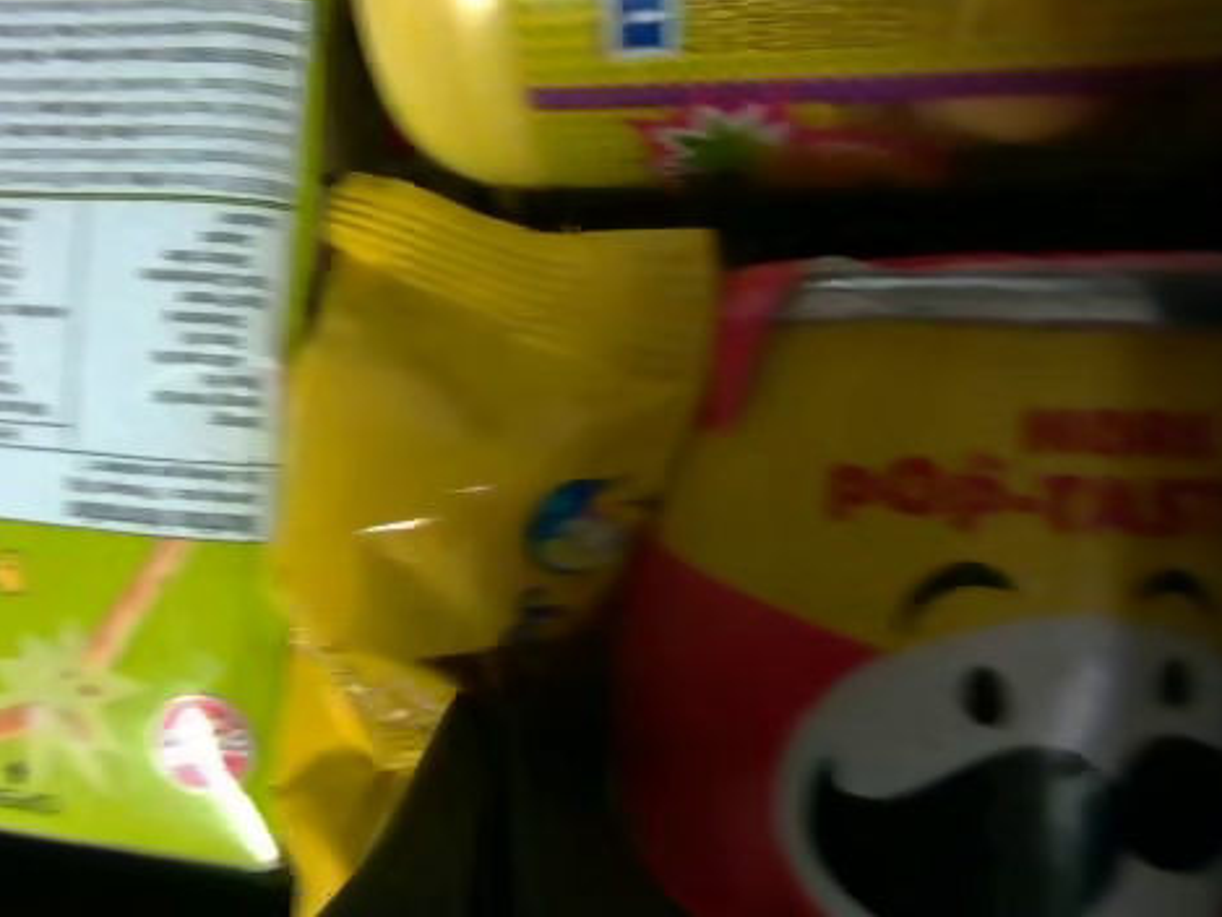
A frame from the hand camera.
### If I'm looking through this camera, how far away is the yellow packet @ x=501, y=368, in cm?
The depth is 8.4 cm.

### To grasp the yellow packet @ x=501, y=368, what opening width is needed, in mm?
It's about 40 mm across.

